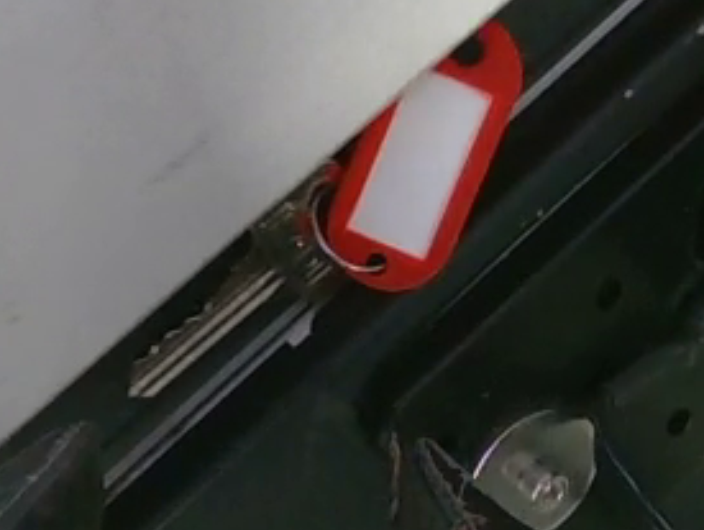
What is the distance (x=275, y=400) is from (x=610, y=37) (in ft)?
0.289

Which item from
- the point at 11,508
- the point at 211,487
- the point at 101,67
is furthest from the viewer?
the point at 211,487

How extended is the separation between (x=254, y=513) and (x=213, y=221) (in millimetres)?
57

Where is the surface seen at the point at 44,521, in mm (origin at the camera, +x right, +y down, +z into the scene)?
(-35, 30, 112)

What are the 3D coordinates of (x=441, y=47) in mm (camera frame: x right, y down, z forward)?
(13, -33, 158)

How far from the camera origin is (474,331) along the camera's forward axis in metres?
0.174

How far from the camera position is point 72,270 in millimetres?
142

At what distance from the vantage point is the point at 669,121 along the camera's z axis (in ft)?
0.600

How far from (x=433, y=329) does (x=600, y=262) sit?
1.24 inches

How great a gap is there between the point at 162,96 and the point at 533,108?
74 mm

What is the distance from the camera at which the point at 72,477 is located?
12.6 cm

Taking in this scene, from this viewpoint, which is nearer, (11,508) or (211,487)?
(11,508)

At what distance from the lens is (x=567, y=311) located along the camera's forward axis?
181 millimetres

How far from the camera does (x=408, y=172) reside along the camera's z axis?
171mm

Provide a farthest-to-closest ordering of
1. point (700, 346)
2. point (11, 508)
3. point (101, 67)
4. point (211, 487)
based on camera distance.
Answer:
point (700, 346) → point (211, 487) → point (101, 67) → point (11, 508)

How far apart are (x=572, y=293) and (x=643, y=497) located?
38 mm

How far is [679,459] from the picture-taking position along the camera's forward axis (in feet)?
0.687

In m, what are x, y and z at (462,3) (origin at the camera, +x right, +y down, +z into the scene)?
(0.016, -0.039, 0.157)

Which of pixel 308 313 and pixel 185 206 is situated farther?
pixel 308 313

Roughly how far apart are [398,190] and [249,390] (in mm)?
43

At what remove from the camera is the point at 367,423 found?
177 millimetres

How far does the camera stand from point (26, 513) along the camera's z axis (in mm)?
105

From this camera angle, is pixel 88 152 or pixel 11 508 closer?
pixel 11 508
